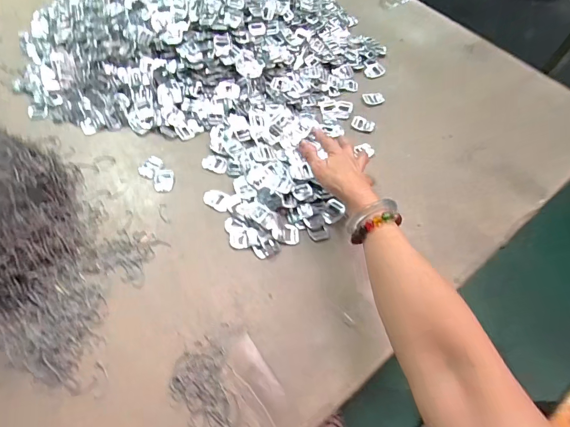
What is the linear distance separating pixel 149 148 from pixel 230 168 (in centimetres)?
14.4

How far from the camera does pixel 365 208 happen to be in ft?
1.334

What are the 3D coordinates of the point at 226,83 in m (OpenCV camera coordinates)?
(-0.106, -0.234, 0.638)

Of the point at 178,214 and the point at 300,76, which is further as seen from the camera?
the point at 300,76

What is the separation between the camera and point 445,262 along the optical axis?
1.664 feet

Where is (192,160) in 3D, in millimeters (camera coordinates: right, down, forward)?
(-151, -86, 577)

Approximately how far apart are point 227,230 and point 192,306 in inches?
4.62

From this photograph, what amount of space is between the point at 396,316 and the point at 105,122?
0.553m

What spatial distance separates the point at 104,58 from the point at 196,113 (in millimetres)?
196

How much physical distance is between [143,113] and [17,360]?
404 millimetres

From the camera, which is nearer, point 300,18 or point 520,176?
point 520,176

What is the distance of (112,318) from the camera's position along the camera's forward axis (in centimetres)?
43.9

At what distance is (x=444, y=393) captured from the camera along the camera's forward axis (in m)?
0.274

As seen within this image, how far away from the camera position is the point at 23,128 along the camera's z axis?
1.939 feet

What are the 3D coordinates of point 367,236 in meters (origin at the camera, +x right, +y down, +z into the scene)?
(0.091, 0.025, 0.394)

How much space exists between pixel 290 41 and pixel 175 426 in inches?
25.31

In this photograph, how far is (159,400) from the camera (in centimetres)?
39.7

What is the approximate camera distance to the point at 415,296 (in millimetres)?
319

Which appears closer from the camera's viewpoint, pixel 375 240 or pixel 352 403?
pixel 375 240

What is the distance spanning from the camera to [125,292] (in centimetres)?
45.6

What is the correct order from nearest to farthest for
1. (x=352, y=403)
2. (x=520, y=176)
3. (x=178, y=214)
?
(x=178, y=214)
(x=520, y=176)
(x=352, y=403)

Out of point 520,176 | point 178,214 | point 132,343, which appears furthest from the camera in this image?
point 520,176

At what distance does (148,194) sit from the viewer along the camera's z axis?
0.540 metres
